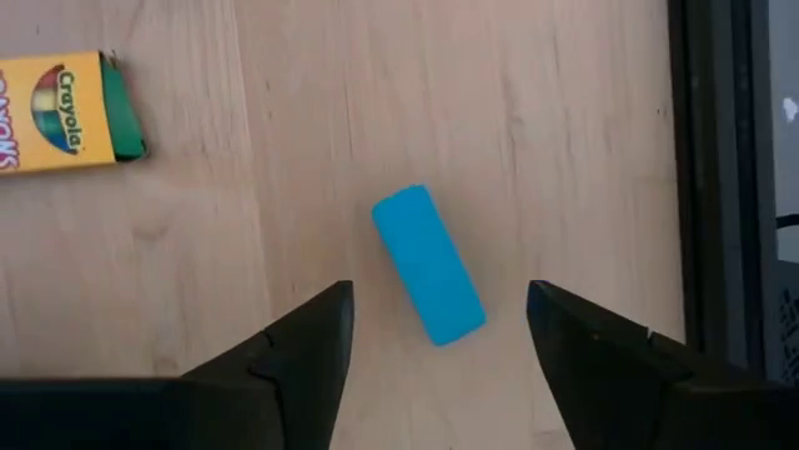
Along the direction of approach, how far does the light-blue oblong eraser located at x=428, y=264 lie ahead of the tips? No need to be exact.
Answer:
Approx. 0.04 m.
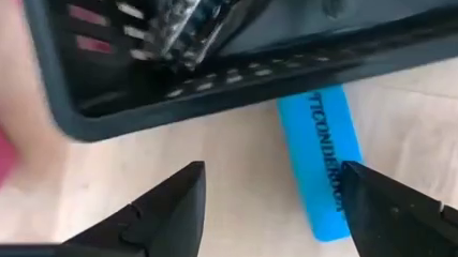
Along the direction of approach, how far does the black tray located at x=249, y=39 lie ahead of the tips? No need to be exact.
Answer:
Approx. 0.02 m.
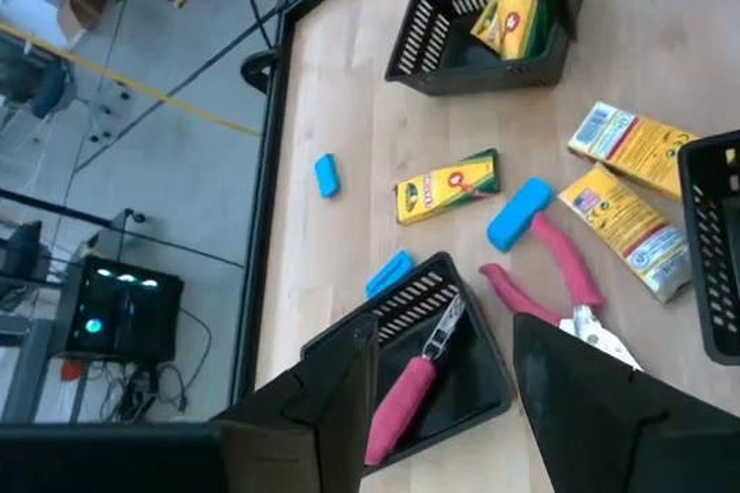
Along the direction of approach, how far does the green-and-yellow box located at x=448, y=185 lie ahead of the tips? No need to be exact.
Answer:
Approx. 0.27 m.
